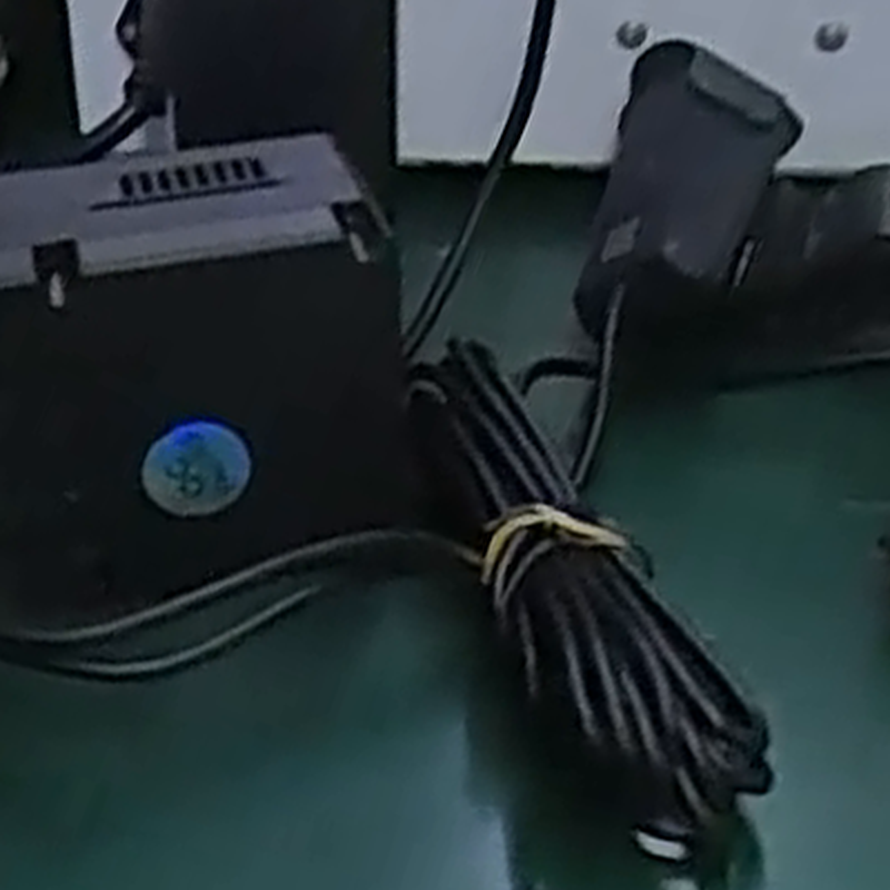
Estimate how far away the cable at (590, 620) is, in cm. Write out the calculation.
Edges: (410, 381), (731, 813)
Real size ≈ 9.0 cm
Size in the image = sqrt((731 - 410)^2 + (813 - 381)^2) = 538 px
Focal length ≈ 1740 px
Depth = focal length * real size / size in the image = 1740 * 9.0 / 538 = 29.1 cm
